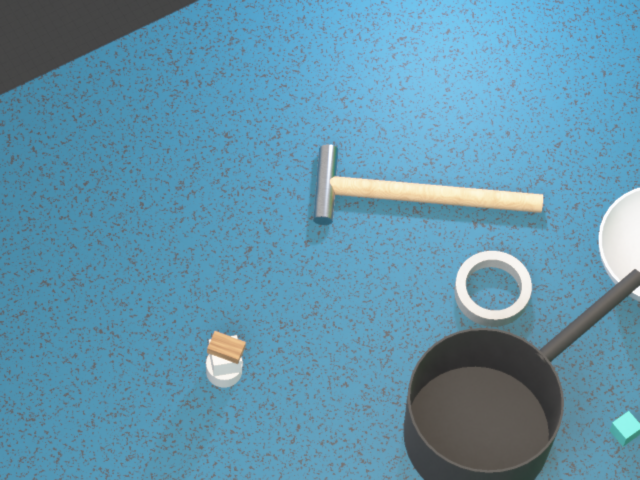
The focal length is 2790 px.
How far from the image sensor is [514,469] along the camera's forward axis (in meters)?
3.514

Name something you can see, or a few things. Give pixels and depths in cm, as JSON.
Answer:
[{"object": "pot", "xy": [492, 399], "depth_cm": 367.2}, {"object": "hammer", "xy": [406, 191], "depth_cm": 378.0}]

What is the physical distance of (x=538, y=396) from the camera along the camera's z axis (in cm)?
366.6

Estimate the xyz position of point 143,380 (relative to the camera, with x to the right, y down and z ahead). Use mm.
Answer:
(-232, 185, 3665)

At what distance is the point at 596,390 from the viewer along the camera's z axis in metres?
3.690

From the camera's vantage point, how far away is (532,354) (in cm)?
360.2

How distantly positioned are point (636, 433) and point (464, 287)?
30.1 cm

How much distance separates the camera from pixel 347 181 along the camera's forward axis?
378.2cm

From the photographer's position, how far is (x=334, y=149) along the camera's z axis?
12.480 feet

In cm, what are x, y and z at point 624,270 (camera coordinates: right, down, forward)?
(41.1, 4.1, 376.3)

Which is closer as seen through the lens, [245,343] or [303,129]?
[245,343]

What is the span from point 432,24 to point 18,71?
1196mm

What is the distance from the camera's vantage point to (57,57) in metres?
4.922

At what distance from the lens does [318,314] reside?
12.203 feet

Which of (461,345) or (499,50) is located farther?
(499,50)

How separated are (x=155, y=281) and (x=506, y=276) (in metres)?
0.472

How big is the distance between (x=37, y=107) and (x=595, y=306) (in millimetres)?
827
